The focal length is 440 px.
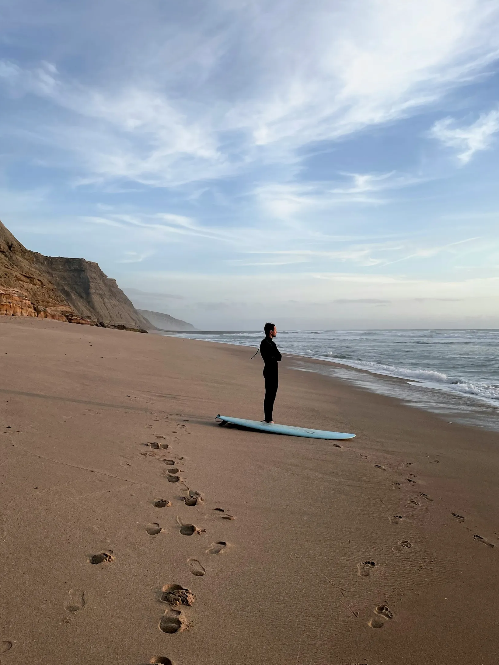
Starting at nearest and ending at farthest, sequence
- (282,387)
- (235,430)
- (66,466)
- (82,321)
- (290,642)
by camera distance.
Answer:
(290,642) → (66,466) → (235,430) → (282,387) → (82,321)

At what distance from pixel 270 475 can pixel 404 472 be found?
1.68m

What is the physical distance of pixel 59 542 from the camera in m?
2.76

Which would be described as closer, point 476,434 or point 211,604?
point 211,604

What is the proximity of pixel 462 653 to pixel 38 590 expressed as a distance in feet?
7.10

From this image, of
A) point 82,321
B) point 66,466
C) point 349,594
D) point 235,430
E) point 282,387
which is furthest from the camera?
point 82,321

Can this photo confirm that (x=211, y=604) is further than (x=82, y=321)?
No

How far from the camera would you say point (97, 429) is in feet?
16.6

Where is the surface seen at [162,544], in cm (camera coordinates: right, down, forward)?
(-56, 137, 293)

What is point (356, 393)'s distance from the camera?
11305mm

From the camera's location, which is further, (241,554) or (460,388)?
(460,388)

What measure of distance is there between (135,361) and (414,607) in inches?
392

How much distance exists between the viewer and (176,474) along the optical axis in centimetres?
415

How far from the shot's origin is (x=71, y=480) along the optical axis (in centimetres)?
360

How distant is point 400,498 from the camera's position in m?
4.24

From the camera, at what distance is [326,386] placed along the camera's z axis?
12.5 metres

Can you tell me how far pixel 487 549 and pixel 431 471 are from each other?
1.86 meters

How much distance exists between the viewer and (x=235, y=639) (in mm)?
2201

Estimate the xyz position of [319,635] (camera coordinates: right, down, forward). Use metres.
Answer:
(0.35, 1.53, 2.30)

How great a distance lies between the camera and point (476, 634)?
2436 mm

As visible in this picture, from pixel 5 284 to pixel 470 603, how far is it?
26623 mm

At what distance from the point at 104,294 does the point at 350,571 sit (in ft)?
235

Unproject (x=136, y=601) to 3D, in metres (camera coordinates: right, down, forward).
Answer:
(-0.58, 1.39, 2.36)
